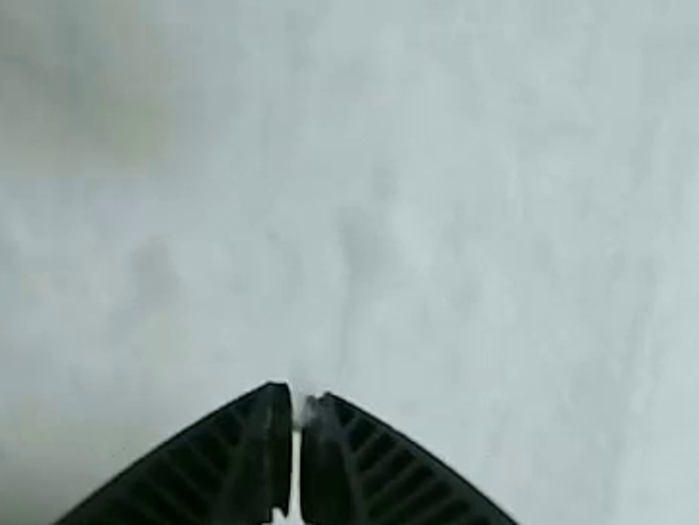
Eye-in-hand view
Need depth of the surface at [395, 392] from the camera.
7.5 in
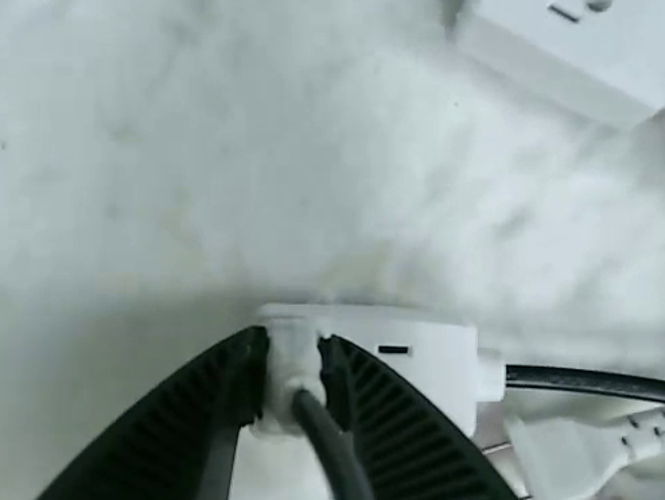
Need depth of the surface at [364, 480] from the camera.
3.4 in
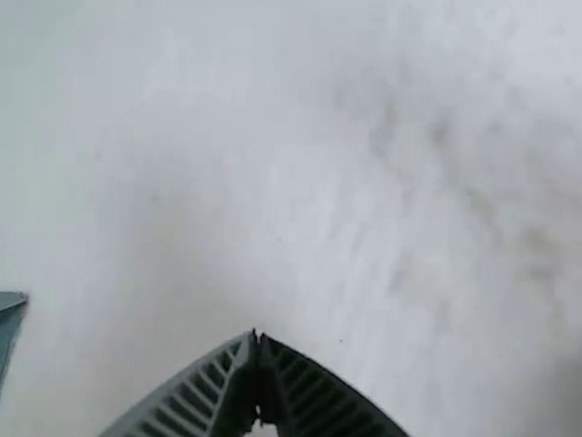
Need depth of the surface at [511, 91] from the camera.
6.6 in
